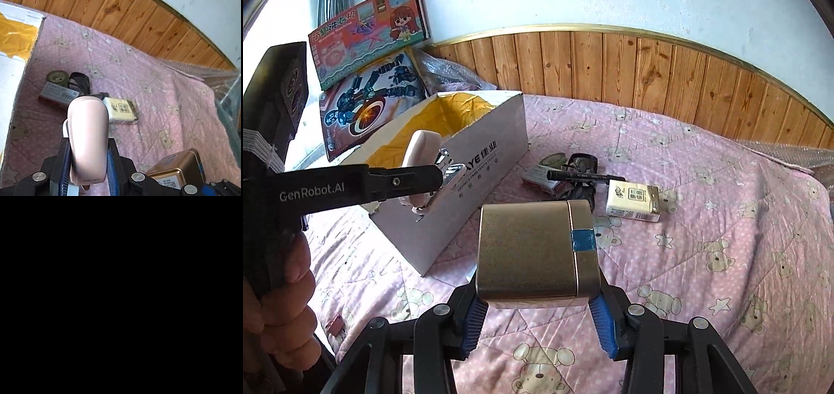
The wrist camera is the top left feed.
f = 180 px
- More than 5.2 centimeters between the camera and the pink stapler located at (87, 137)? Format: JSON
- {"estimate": true}
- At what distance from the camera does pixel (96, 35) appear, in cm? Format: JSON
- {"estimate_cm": 61.2}
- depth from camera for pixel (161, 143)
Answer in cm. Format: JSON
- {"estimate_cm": 43.0}
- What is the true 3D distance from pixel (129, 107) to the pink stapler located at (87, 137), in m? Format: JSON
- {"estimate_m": 0.308}
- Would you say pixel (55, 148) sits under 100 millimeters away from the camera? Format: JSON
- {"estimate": false}
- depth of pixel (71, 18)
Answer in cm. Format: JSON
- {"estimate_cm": 58.2}
